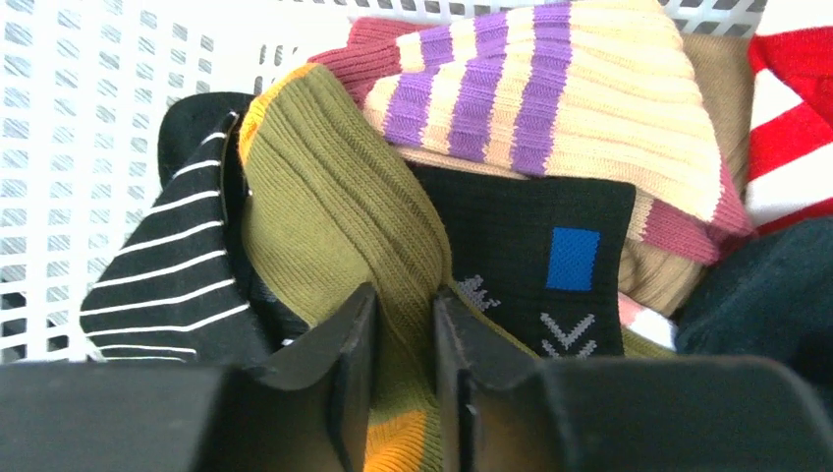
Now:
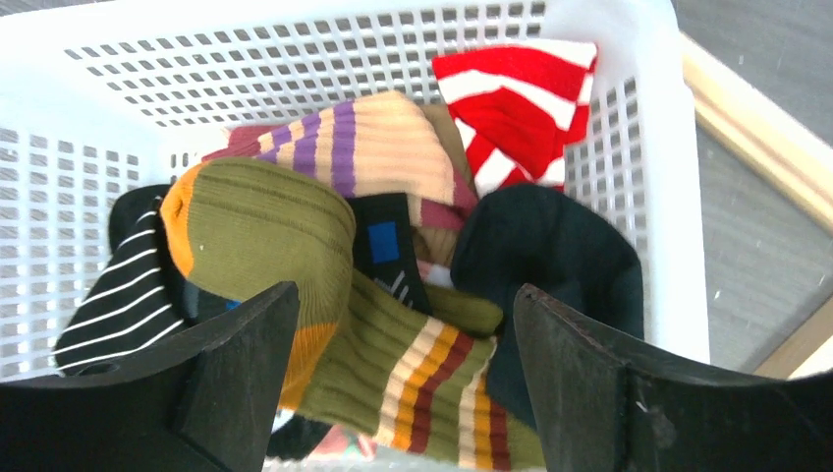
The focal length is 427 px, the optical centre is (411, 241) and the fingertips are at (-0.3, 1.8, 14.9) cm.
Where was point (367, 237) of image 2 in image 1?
[548, 245]
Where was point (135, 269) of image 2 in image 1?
[189, 217]
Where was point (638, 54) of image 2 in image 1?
out of view
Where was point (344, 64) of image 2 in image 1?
out of view
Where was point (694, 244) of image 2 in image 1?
out of view
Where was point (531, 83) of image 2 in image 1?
out of view
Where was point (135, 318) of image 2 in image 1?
[187, 286]
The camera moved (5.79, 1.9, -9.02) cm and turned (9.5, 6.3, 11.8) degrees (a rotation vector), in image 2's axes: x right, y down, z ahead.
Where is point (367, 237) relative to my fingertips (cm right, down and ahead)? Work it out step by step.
Match in image 1: (548, 245)
Lens distortion: small
With the camera's turn undone = (548, 245) rotated by (-9.5, -6.3, -11.8) degrees = (504, 292)
Disparity in x = 504 - 367 = 137 px
Pixels from centre = 504 - 411 = 93 px
Depth = (focal length * move right - pixels from centre * move ahead) / disparity = (427 * 5.79 - 93 * (-9.02)) / 137 = (2472.33 - (-838.86)) / 137 = 3311.19 / 137 = 24.2 cm
Right of the camera = (x - centre x) * depth / focal length = (367 - 411) * 24.2 / 427 = -2.5 cm
Down from the camera = (y - centre y) * depth / focal length = (237 - 241) * 24.2 / 427 = -0.2 cm
From the fingertips = (right, down, depth) - fingertips = (-2.5, -0.2, 24.2) - (-0.3, 1.8, 14.9) = (-2.2, -2.0, 9.3) cm
Between the fingers? no
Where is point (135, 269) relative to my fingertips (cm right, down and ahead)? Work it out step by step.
Match in image 1: (189, 217)
Lens distortion: small
With the camera's turn undone = (189, 217) rotated by (-9.5, -6.3, -11.8) degrees = (129, 343)
Disparity in y = 343 - 269 = 74 px
Pixels from centre = 343 - 241 = 102 px
Depth = (focal length * move down - pixels from centre * move ahead) / disparity = (427 * 1.9 - 102 * (-9.02)) / 74 = (811.3 - (-920.04)) / 74 = 1731.34 / 74 = 23.4 cm
Right of the camera: about -15.3 cm
Down from the camera: about 1.6 cm
From the fingertips = (right, down, depth) - fingertips = (-15.3, 1.6, 23.4) - (-0.3, 1.8, 14.9) = (-15.0, -0.2, 8.5) cm
Between the fingers? no
